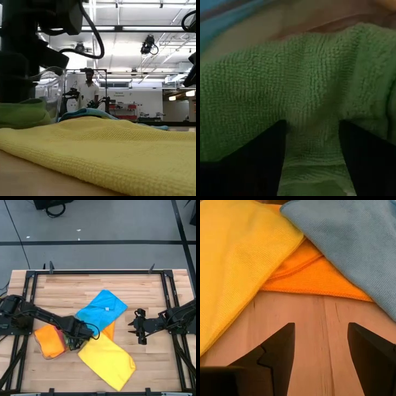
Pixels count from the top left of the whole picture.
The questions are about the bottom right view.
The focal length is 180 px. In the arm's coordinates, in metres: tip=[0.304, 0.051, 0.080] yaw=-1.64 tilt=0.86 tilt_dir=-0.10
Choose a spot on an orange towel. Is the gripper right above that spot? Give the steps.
Orange towel: pixel (309, 273)
Going straight down, the gripper lands at: (316, 357)
Error right in the image ≈ -0.008 m
Error up in the image ≈ 0.105 m
Image right, in the arm's axes = (cos(yaw), sin(yaw)) = (cos(-1.64), sin(-1.64)) = (-0.069, -0.998)
Image up, in the arm's axes = (-sin(yaw), cos(yaw)) = (0.998, -0.069)
Move = error right × image right + error up × image up = -0.008 × (-0.069, -0.998) + 0.105 × (0.998, -0.069) = (0.105, 0.001) m
Goal = tip + move = (0.304, 0.051) + (0.105, 0.001) = (0.409, 0.052) m
Distance to move = √(0.105² + 0.001²) = 0.105 m
Lined up (within 0.02 m)? 0.105 ≥ 0.02, so no
